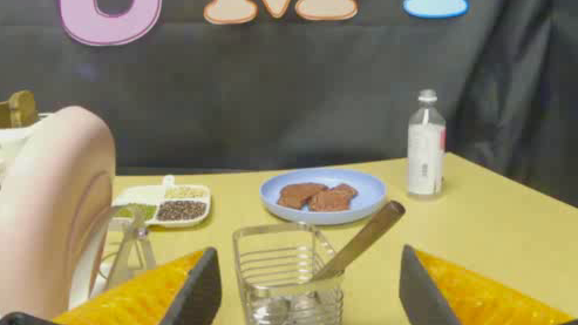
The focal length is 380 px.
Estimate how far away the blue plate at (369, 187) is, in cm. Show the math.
True span ≈ 20.3 cm
Edge pixels: (262, 197), (385, 197)
Span in pixels = 385 - 262 = 123 px
Distance = focal length · true span / span in pixels = 380 · 20.3 / 123 = 62.7 cm
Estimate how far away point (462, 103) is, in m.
1.01
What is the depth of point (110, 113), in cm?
81.6
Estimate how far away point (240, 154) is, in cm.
92.2
